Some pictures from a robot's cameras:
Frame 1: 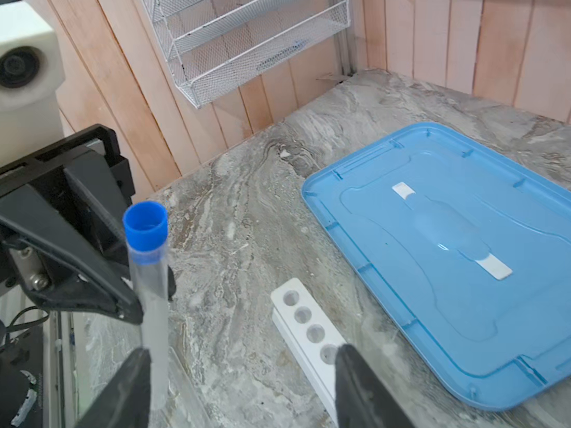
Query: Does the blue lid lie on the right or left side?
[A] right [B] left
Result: A
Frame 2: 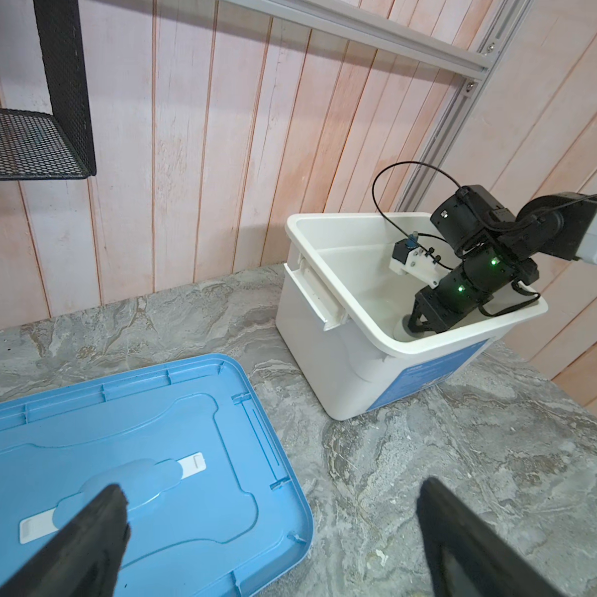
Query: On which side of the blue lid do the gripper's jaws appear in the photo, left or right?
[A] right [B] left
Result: A
